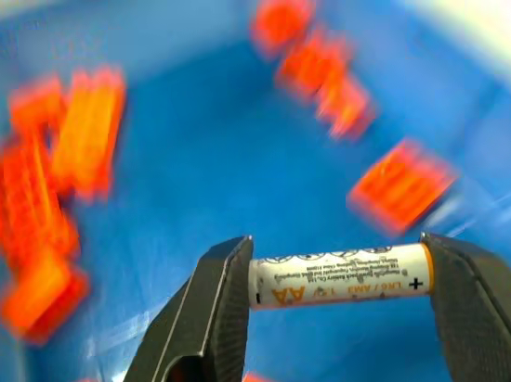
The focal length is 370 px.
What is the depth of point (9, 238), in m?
0.172
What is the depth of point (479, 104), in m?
0.182
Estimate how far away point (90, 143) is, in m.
0.206
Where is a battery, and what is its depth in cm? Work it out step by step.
Location: (399, 271)
Endpoints: (338, 252), (342, 301)
Size in pixels = √((342 − 338)² + (301 − 252)²) = 49 px
Real size ≈ 1.3 cm
Depth = focal length × real size ÷ size in pixels = 370 × 1.3 ÷ 49 = 9.8 cm
